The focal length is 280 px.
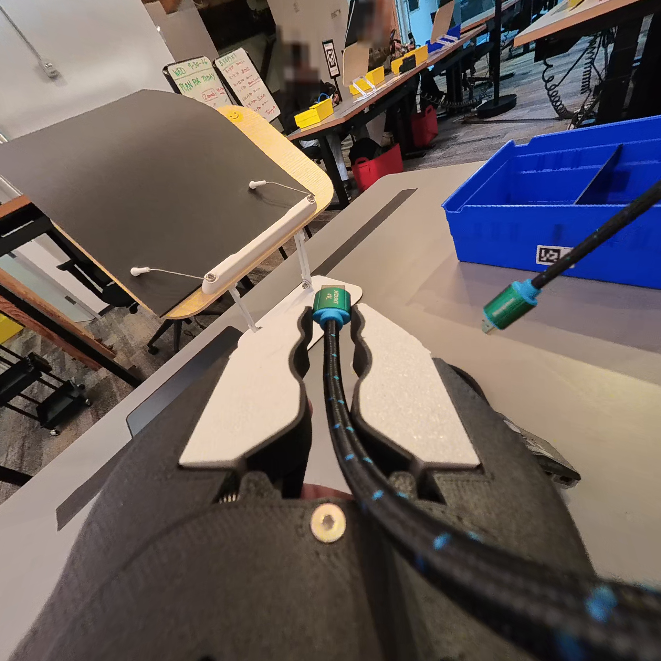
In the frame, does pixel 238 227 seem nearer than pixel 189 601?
No

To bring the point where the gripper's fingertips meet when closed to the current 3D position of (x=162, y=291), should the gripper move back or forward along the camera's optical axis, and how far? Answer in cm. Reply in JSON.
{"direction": "forward", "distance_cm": 19.6}

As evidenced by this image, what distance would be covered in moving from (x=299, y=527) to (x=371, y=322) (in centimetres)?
7.7

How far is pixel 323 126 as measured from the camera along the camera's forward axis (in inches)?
83.26

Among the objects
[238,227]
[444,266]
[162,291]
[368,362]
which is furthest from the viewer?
[444,266]

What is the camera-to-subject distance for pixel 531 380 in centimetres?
28.8

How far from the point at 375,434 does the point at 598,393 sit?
306 millimetres

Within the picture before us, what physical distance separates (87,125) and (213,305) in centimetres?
197.9

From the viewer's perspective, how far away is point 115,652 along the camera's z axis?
37mm

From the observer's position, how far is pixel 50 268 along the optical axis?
112.56 inches

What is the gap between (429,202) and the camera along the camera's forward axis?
2.129ft

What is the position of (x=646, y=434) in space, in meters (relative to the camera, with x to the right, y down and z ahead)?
(0.257, 0.085, 0.225)

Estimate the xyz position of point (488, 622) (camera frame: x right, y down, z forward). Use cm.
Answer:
(2.2, 4.1, 3.9)

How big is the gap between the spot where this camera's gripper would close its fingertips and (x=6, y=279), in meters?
2.735

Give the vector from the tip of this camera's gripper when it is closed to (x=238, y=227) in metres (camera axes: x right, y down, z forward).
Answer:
(-0.128, -0.132, 0.242)

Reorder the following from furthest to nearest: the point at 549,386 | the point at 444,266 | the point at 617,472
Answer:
the point at 444,266 > the point at 549,386 > the point at 617,472

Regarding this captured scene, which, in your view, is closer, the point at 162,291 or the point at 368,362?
the point at 368,362

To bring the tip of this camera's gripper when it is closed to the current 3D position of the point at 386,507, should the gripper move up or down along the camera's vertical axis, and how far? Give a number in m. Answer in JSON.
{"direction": "down", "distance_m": 0.043}

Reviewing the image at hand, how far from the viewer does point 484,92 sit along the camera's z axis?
354.2 cm

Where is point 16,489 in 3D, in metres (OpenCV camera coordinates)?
(-1.841, 0.930, 1.623)

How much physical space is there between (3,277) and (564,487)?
9.363 ft

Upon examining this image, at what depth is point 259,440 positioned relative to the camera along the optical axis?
67mm

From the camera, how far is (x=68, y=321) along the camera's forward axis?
209.6 cm

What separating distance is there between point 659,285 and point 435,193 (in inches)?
18.58

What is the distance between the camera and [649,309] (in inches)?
11.50

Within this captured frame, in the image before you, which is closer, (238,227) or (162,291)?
(162,291)

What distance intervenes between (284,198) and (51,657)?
454 millimetres
